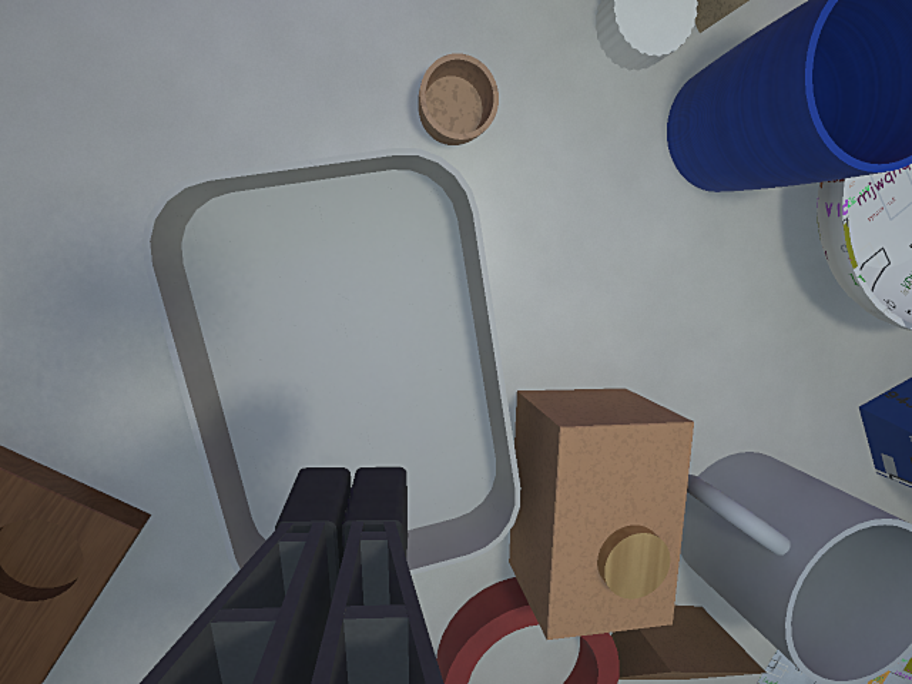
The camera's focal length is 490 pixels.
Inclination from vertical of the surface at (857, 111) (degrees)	2
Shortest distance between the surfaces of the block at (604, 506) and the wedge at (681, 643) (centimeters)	3.5
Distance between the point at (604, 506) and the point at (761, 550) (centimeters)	9.0
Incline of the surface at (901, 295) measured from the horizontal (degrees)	36
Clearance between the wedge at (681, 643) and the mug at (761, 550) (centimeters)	1.9
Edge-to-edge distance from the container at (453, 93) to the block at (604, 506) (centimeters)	12.7
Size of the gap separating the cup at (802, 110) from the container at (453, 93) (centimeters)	9.5
